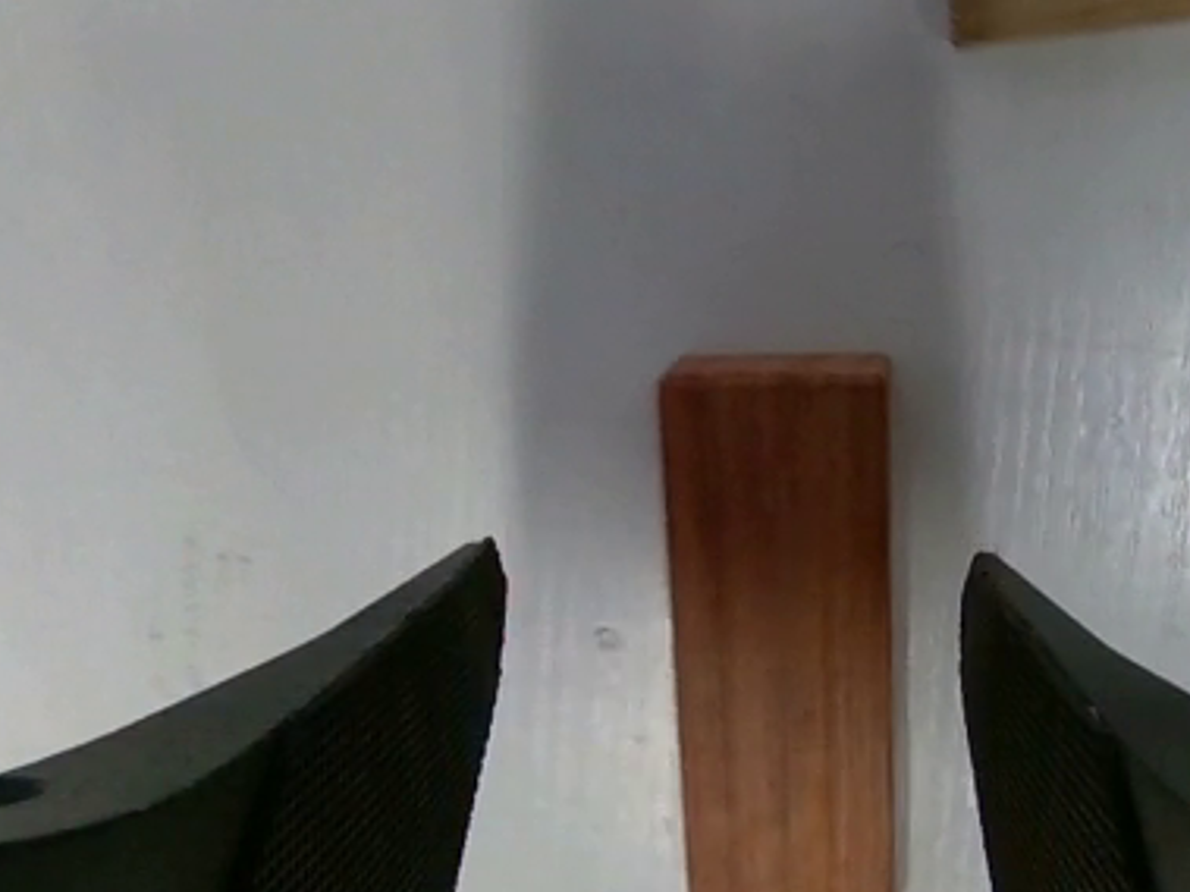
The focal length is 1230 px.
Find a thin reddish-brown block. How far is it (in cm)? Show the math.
Position in the image: (773, 441)
Edges: (675, 666), (888, 665)
Apparent size = √((888 - 675)² + (666 - 665)²) = 213 px
Real size ≈ 2.8 cm
Distance = focal length × real size / apparent size = 1230 × 2.8 / 213 = 16.2 cm
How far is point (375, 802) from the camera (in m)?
0.106
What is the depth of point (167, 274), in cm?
17.4
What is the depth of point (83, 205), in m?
0.173
